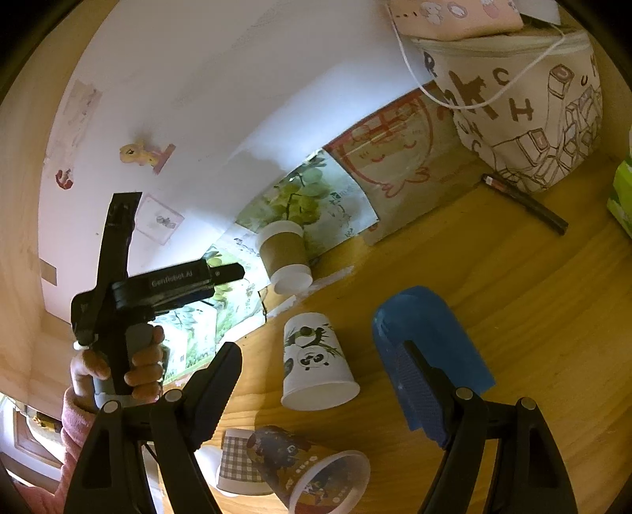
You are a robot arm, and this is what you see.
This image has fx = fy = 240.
Query: Find the depth of the brown-sleeved cup at (284,256). Answer in m.
Result: 0.298 metres
Query: the checked cup at (236,465) vs the wooden table at (525,300), which is further away
Result: The checked cup
Query: In three-dimensional space, how far apart are the white panda cup at (316,365) and the brown-sleeved cup at (284,256) (m)?
Result: 0.147 metres
Query: Check whether the distance from the camera to the brown paper bag at (395,157) is below 0.15 metres. (Y/N)
Result: N
Query: I'd like the distance from the camera to the surface at (407,392). Answer in m.
Result: 0.095 metres
